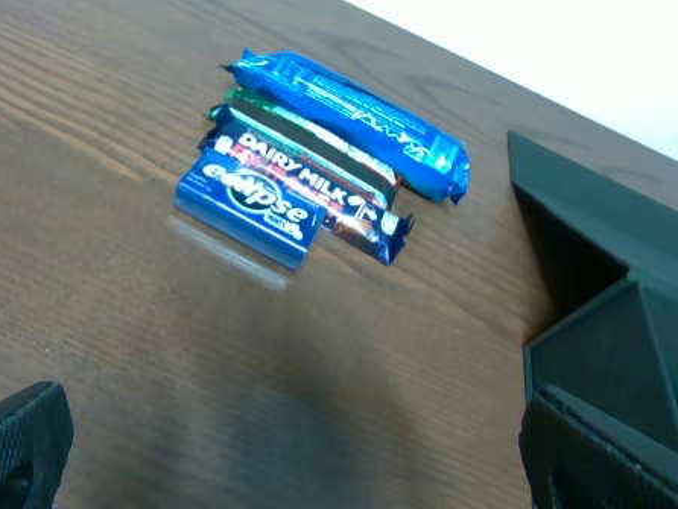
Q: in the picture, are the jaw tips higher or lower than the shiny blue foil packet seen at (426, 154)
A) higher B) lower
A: B)
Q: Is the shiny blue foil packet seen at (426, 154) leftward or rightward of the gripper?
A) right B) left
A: A)
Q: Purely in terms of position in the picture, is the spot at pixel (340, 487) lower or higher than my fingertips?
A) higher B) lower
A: B)
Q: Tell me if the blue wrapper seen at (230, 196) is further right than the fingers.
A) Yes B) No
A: B)
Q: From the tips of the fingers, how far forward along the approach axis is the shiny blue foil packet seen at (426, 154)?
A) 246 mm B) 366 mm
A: A)
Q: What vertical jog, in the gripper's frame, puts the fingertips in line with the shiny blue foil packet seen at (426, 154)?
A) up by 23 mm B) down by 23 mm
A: B)
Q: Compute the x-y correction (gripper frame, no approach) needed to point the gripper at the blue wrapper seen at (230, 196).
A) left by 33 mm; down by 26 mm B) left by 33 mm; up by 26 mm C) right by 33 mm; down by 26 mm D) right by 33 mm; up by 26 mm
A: A)
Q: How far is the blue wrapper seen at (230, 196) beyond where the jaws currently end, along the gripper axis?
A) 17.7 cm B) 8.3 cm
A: A)
